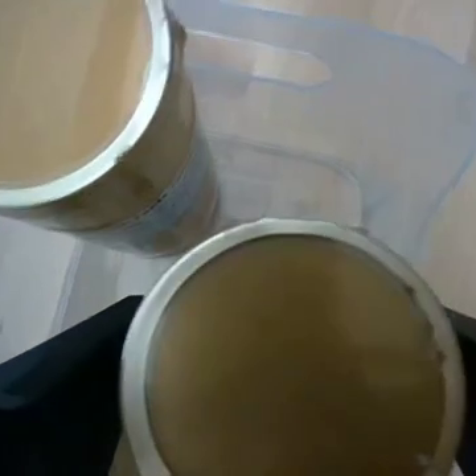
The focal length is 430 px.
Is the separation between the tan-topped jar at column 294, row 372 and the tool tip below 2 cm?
no
